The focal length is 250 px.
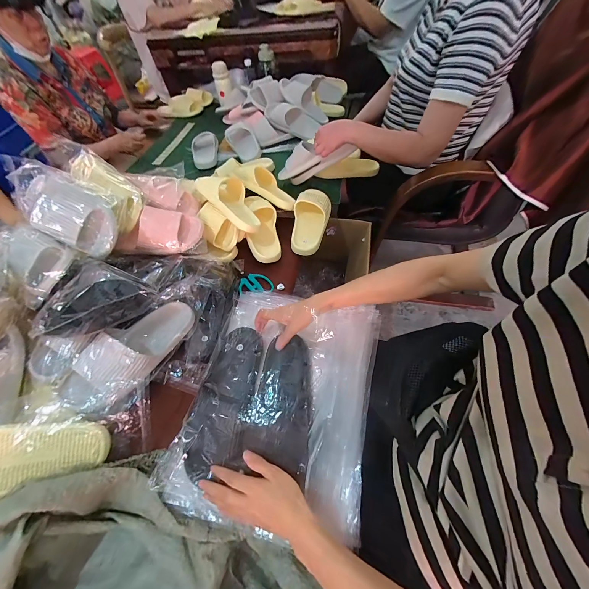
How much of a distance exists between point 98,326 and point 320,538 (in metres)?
0.48

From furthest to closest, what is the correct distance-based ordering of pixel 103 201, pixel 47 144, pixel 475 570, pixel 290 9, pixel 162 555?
pixel 290 9 → pixel 47 144 → pixel 103 201 → pixel 162 555 → pixel 475 570

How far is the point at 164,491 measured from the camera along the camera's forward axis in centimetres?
40.6

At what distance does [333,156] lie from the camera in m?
0.80

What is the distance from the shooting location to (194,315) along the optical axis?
58.6 centimetres

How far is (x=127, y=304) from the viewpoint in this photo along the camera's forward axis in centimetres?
48.1

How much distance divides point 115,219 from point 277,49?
1.46 metres

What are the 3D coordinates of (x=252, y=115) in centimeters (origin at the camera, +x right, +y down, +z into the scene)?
(-19.0, -81.0, 113.9)

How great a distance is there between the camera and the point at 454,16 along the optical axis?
23.93 inches

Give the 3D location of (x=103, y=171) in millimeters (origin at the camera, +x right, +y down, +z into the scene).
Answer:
(-467, -301, 616)

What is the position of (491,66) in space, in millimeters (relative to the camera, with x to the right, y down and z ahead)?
(477, -552, 610)

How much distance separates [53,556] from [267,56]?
1812mm

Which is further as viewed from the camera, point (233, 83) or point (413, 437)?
point (233, 83)

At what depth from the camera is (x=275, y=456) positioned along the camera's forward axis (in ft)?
1.30

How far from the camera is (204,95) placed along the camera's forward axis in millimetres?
1449

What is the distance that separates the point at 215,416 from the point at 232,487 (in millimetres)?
104

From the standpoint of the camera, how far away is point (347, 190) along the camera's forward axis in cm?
95.4

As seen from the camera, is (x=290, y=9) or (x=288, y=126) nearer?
(x=288, y=126)

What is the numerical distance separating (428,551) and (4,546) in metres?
0.53

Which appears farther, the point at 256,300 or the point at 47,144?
the point at 47,144

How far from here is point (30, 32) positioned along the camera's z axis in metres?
0.98

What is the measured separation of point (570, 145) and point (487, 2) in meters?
0.37

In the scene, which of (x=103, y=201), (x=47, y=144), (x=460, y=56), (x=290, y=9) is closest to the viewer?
(x=103, y=201)
